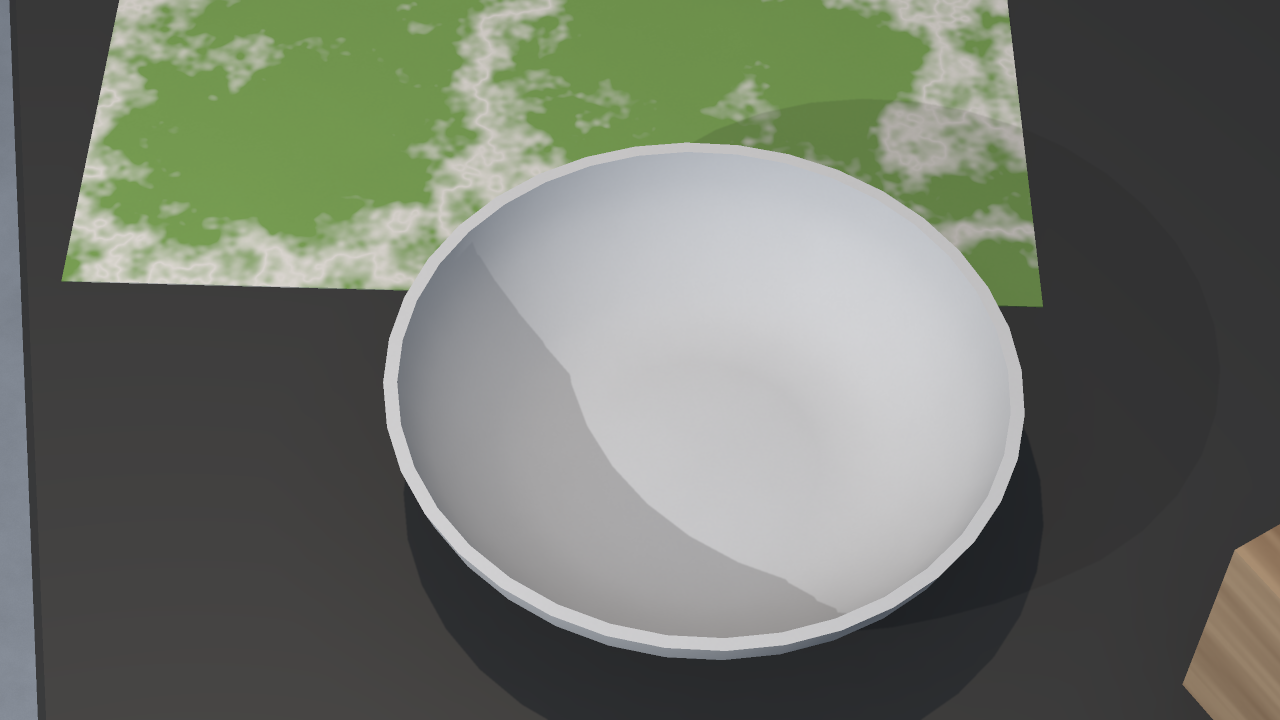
The camera's distance to the bowl at column 703, row 400 comes out to 22.3 inches.
The surface at column 816, row 251 is at a depth of 22.7 inches.
From where the picture was taken, the surface at column 544, row 275 is about 22.5 inches away.
Measured from the camera, the surface at column 162, row 637 is 20.8 inches away.
The camera's distance to the surface at column 663, row 535 comes out to 21.3 inches.
Along the camera's viewing axis, the surface at column 575, row 450 is 21.9 inches out.
The camera's distance to the surface at column 170, row 571 comes out to 21.2 inches.
